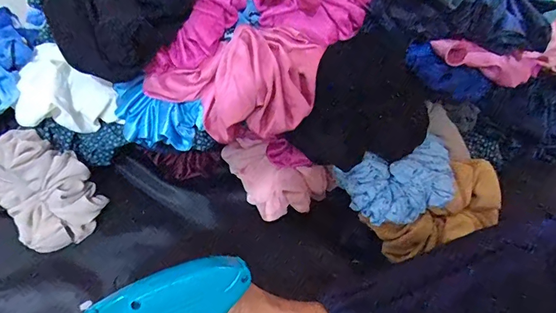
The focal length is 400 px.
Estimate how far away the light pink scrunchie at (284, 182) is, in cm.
38.6
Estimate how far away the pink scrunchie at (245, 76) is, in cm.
31.0
